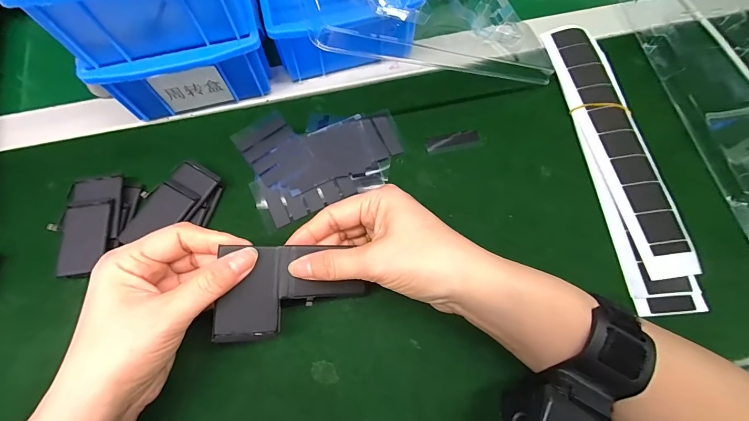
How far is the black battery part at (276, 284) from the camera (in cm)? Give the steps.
Opposite edges: (213, 310), (350, 247)
True size: about 9.8 cm
Apparent size = sqrt((350 - 213)^2 + (310 - 247)^2) = 151 px
Focal length: about 340 px
Depth = focal length * true size / apparent size = 340 * 9.8 / 151 = 22.1 cm
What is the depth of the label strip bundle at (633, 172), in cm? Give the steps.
Opposite edges: (578, 27), (677, 313)
True size: about 26.2 cm
Apparent size = sqrt((677 - 578)^2 + (313 - 27)^2) = 303 px
Depth = focal length * true size / apparent size = 340 * 26.2 / 303 = 29.4 cm
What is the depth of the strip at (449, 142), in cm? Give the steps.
Opposite edges: (426, 147), (479, 136)
True size: about 4.8 cm
Apparent size = sqrt((479 - 426)^2 + (147 - 136)^2) = 54 px
Depth = focal length * true size / apparent size = 340 * 4.8 / 54 = 30.2 cm
